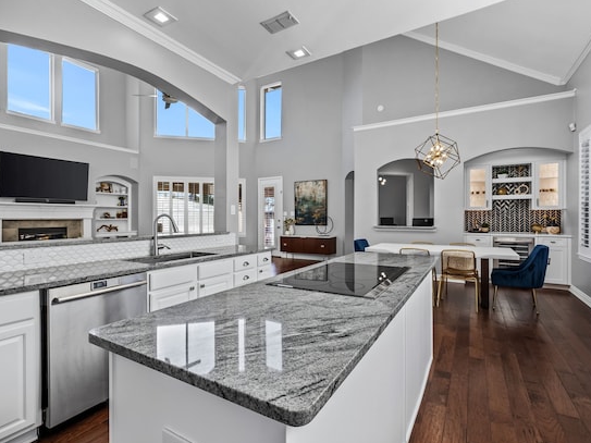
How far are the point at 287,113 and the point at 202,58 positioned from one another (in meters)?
5.49

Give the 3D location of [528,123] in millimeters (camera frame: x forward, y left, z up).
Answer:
(5172, -3742, 1576)

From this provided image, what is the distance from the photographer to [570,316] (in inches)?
148

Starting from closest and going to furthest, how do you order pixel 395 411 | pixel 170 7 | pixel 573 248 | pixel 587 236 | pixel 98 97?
pixel 395 411
pixel 170 7
pixel 587 236
pixel 573 248
pixel 98 97

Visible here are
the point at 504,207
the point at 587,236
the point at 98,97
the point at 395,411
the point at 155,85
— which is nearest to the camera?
the point at 395,411

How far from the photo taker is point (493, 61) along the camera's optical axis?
18.3 feet

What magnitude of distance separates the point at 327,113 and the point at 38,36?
21.7 ft

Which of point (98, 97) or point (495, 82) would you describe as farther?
point (98, 97)

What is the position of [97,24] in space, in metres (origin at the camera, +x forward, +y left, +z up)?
(2.57, 1.61, 1.60)

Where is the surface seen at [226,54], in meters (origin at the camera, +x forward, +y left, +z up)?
(3.46, 0.75, 1.81)

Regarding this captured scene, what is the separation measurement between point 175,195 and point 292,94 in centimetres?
413

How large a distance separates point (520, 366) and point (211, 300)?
2.62 metres

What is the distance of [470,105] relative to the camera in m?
5.87

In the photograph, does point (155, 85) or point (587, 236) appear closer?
point (155, 85)

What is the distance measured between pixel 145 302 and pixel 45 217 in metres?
5.86

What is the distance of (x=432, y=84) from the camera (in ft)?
20.2

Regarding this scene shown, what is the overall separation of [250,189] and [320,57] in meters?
5.93

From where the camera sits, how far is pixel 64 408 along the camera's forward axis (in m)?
1.73

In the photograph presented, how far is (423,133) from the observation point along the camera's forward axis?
5.98 meters

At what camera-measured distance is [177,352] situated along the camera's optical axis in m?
0.78

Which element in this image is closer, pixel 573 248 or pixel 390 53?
pixel 573 248

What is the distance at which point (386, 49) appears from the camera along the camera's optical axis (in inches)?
257

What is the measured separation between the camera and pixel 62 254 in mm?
2211
